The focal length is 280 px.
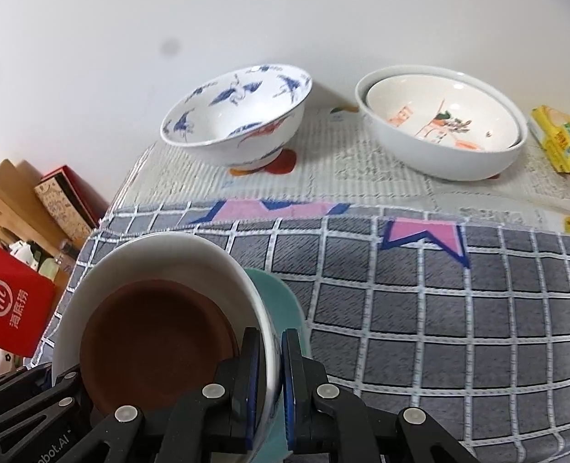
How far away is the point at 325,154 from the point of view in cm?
31.9

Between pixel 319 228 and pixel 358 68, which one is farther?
pixel 358 68

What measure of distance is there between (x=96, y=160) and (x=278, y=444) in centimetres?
62.8

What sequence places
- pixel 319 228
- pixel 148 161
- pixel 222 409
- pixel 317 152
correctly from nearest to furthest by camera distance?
pixel 222 409
pixel 319 228
pixel 317 152
pixel 148 161

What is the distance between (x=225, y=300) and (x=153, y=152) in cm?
39.2

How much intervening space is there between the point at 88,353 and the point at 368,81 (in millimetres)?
360

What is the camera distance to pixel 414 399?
5.95 inches

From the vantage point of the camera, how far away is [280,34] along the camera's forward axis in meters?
0.31

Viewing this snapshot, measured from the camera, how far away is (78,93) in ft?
1.23

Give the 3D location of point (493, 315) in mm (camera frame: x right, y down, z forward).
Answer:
(165, 59, 170)

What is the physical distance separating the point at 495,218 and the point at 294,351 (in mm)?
234

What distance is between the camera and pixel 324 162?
309mm

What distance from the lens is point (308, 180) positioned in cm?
29.6

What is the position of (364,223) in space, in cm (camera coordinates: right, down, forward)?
(6.7, -0.8, 23.1)

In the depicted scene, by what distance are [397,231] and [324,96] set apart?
24.6 cm

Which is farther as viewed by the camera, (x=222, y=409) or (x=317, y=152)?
(x=317, y=152)

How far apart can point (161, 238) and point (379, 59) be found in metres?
0.35

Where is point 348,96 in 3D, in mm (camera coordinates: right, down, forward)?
(92, -195, 364)

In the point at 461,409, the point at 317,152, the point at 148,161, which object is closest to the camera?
the point at 461,409

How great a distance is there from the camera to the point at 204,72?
0.36 metres

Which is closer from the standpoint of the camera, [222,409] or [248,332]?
[222,409]

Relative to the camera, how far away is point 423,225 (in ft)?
0.73

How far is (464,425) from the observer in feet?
0.42
